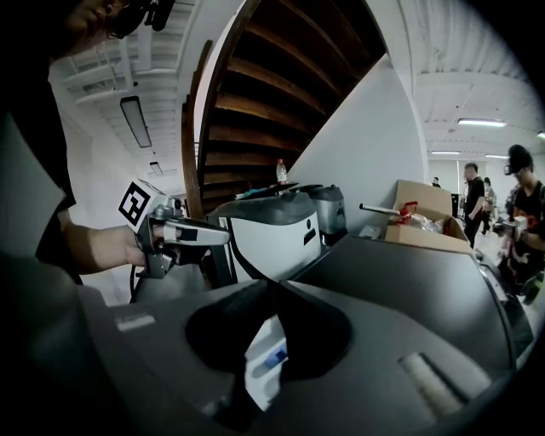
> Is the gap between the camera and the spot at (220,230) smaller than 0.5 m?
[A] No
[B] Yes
[B] Yes
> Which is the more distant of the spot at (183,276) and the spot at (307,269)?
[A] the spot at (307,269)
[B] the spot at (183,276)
[B] the spot at (183,276)
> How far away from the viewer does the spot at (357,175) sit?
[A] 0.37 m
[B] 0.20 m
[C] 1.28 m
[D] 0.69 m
[C] 1.28 m
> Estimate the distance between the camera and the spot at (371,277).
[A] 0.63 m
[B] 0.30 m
[B] 0.30 m
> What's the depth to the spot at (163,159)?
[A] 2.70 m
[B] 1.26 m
[A] 2.70 m
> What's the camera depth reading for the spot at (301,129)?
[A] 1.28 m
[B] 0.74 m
[A] 1.28 m
